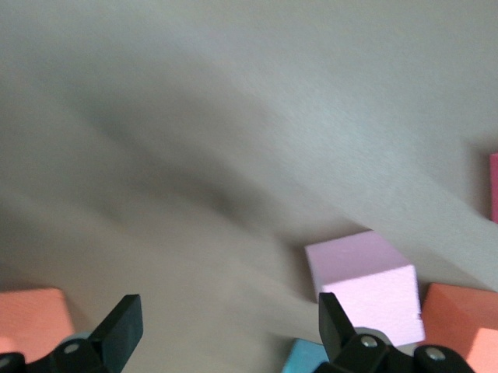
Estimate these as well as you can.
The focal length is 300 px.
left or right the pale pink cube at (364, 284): right
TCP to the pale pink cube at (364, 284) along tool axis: 3.1 centimeters
